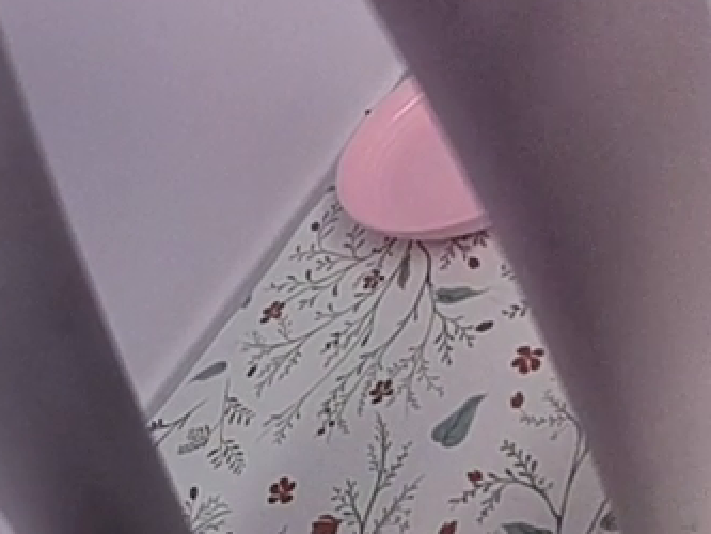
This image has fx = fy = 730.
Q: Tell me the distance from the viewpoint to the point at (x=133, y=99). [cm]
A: The camera is 48.0 centimetres from the point at (x=133, y=99).
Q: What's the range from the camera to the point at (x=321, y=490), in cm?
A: Approximately 35.7 centimetres.
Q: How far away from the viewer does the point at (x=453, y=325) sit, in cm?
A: I'd say 39.1 centimetres.
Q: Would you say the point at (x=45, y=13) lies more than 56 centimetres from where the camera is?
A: nope
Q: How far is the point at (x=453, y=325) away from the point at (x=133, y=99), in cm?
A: Close to 26.9 centimetres.
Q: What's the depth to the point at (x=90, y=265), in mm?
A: Around 468 millimetres.
